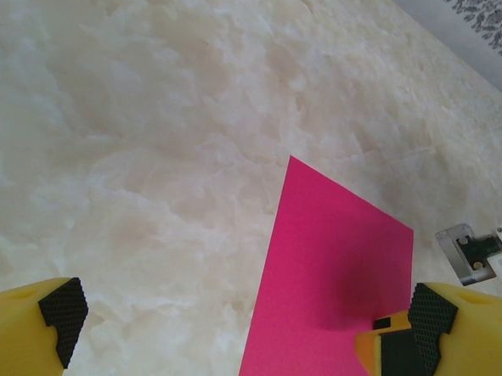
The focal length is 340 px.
Question for the scene: gripper goes 10 cm ahead in its facing direction — is the pink paper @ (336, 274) still beyond it? Answer yes or no. -> Yes.
The pink paper sideways from the fingers: how far? -> 8.0 cm to the right.
